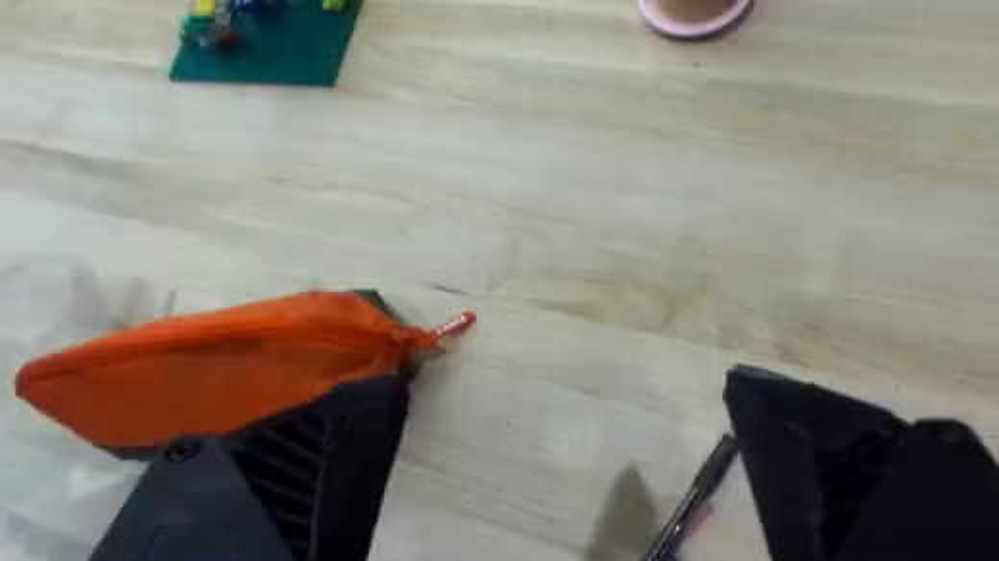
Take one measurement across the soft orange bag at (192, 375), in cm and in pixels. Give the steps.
True span ≈ 26.5 cm
Opposite edges: (35, 405), (469, 323)
Span in pixels = √((469 − 35)² + (405 − 323)²) = 442 px
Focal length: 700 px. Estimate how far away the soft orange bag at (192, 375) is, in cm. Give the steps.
Depth = focal length × true span ÷ span in pixels = 700 × 26.5 ÷ 442 = 42.0 cm
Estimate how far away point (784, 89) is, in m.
0.46
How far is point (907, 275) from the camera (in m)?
0.40
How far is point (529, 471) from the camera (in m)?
0.42
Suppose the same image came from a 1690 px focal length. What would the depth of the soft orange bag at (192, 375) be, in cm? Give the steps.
Depth = focal length × true span ÷ span in pixels = 1690 × 26.5 ÷ 442 = 101.3 cm
